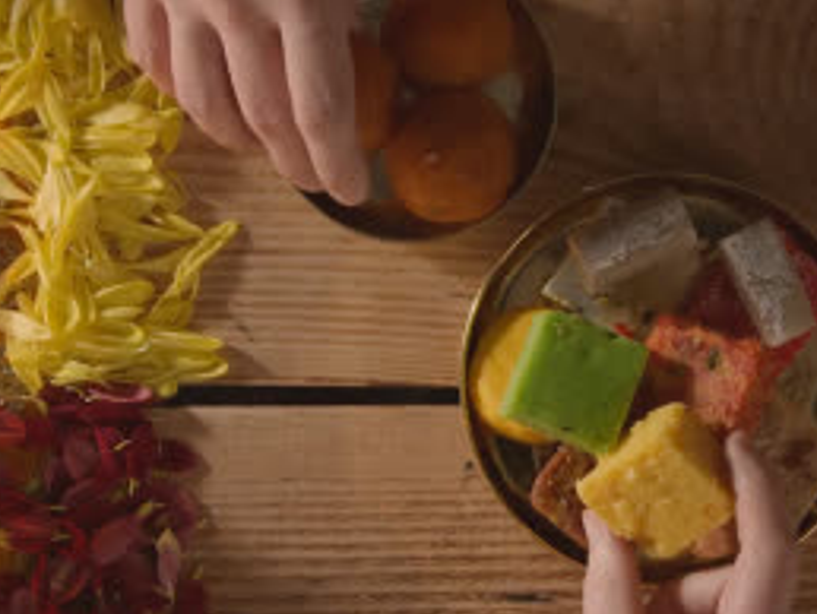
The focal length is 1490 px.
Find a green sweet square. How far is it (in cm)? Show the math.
Pixel: (574, 381)
Endpoints: (530, 340), (622, 425)
Apparent size = √((622 − 530)² + (425 − 340)²) = 125 px
True size ≈ 4.2 cm
Depth = focal length × true size / apparent size = 1490 × 4.2 / 125 = 50.1 cm
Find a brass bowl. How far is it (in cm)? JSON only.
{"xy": [710, 223], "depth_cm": 54.0}
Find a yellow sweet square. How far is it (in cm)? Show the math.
Pixel: (663, 482)
Endpoints: (622, 536), (707, 428)
Apparent size = √((707 − 622)² + (536 − 428)²) = 137 px
True size ≈ 4.6 cm
Depth = focal length × true size / apparent size = 1490 × 4.6 / 137 = 50.0 cm
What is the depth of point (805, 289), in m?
0.515
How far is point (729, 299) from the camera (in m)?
0.525
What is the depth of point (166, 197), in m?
0.548
